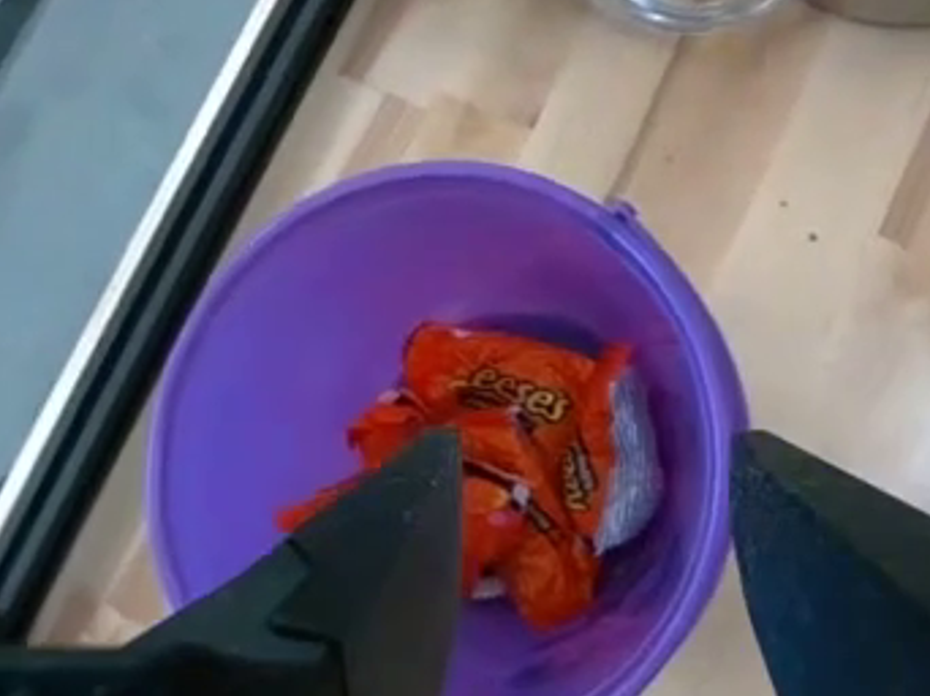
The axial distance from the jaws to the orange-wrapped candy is 0.161 meters.
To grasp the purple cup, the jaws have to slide left.
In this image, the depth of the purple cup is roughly 0.244 meters.
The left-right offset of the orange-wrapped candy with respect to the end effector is 0.013 meters left.
